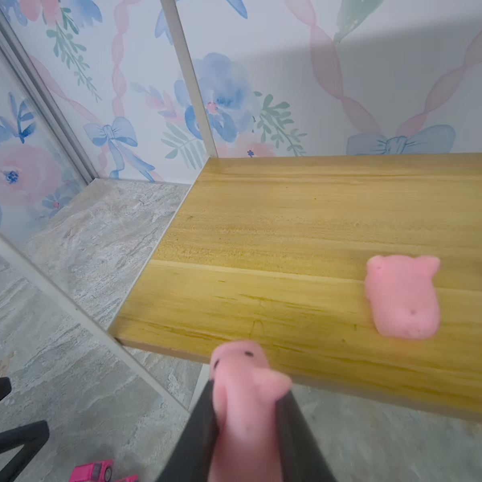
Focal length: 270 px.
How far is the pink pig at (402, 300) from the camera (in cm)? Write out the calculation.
Physical size ≈ 3.9 cm
Edges: (402, 255), (402, 337)
Size in pixels = 337 - 255 = 82 px
Depth = focal length × physical size / size in pixels = 270 × 3.9 / 82 = 12.8 cm
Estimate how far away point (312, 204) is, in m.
0.22
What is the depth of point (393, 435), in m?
0.24
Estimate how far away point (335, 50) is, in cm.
36.3
